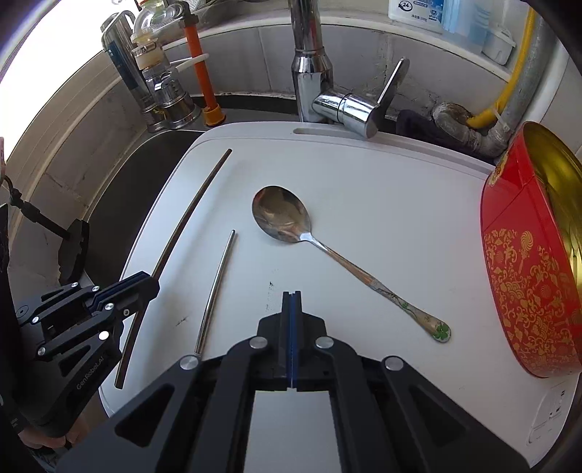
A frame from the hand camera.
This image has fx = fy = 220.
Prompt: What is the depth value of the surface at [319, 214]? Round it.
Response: From the viewpoint of this photo, the surface at [319, 214] is 0.18 m away.

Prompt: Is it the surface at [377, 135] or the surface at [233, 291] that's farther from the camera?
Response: Measured from the camera, the farther of the surface at [377, 135] and the surface at [233, 291] is the surface at [377, 135].

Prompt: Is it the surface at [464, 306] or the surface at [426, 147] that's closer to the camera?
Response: Looking at the surface at [464, 306] and the surface at [426, 147], the camera sits closer to the surface at [464, 306].

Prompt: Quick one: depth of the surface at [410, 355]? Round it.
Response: The distance from the camera to the surface at [410, 355] is 0.12 m.

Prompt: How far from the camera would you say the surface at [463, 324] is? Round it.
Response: The surface at [463, 324] lies at roughly 0.12 m from the camera.

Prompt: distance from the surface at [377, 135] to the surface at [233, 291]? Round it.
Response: Between the surface at [377, 135] and the surface at [233, 291], the distance is 0.21 m.

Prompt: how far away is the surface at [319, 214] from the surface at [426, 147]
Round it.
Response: The distance of the surface at [426, 147] from the surface at [319, 214] is about 0.15 m.

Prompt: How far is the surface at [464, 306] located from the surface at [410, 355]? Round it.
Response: The surface at [464, 306] and the surface at [410, 355] sit about 0.06 m from each other.

